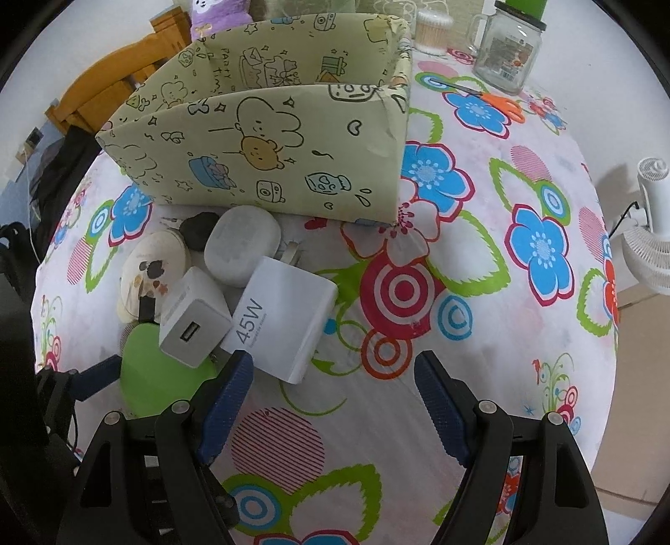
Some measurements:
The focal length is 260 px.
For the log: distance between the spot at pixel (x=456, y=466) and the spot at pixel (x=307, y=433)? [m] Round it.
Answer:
Approximately 0.10 meters.
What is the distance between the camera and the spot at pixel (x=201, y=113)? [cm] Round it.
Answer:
The depth is 8 centimeters.
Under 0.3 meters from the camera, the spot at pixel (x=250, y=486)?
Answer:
Yes
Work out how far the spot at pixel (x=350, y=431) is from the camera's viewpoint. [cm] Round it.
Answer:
Close to 13 centimeters.
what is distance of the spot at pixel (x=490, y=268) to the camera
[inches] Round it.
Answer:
Roughly 6 inches.
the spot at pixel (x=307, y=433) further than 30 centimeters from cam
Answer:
No
